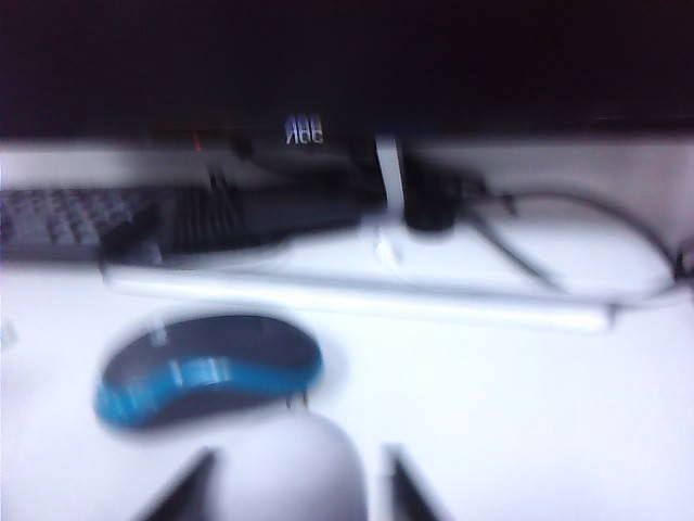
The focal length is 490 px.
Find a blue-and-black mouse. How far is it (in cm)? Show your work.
Position in the image: (193, 368)
Edge pixels: (195, 318), (214, 411)
Size in pixels = sqrt((214 - 195)^2 + (411 - 318)^2) = 95 px
True size ≈ 4.1 cm
Distance from the camera = focal length * true size / size in pixels = 490 * 4.1 / 95 = 21.1 cm
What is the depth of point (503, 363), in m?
0.234
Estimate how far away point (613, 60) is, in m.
0.246
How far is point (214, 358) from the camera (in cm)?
19.9
